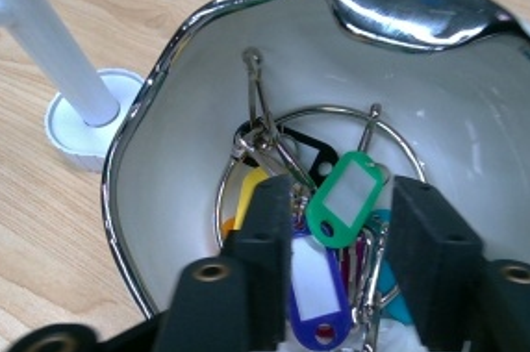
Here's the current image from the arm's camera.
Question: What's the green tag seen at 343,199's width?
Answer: The green tag seen at 343,199 is approximately 22 millimeters in width.

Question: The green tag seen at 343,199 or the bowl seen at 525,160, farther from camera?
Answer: Of the green tag seen at 343,199 and the bowl seen at 525,160, the more distant from the viewpoint is the green tag.

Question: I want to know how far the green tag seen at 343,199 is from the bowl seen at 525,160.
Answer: The 3D distance between the green tag seen at 343,199 and the bowl seen at 525,160 comes to 65 millimeters.

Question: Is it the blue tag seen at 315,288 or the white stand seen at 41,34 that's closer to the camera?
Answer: For the blue tag seen at 315,288 versus the white stand seen at 41,34, closer to the camera is the blue tag.

